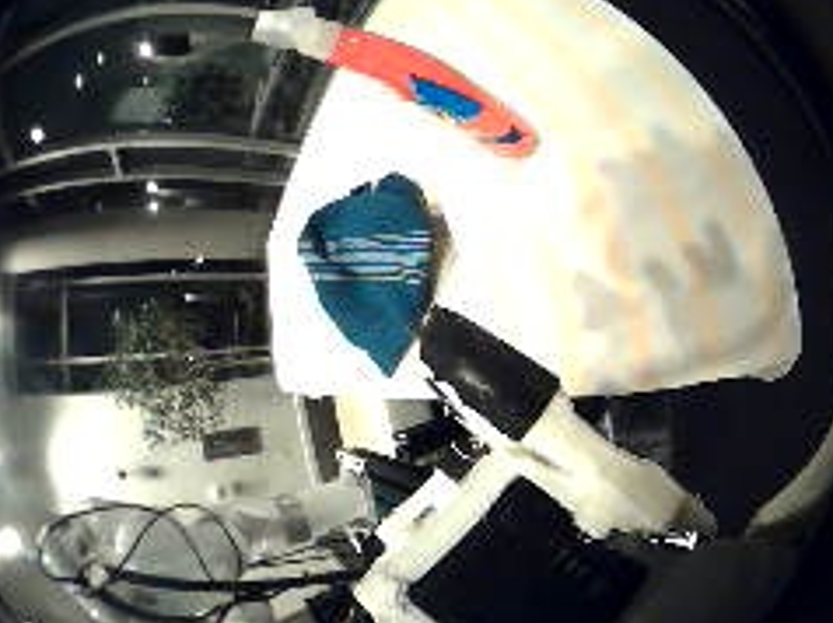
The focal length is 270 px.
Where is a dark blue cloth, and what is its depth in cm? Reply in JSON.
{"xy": [365, 246], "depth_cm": 36.1}
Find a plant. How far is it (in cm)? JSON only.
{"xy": [162, 372], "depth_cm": 176.2}
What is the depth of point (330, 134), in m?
0.71
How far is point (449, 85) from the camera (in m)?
0.15
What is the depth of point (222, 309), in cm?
302.6
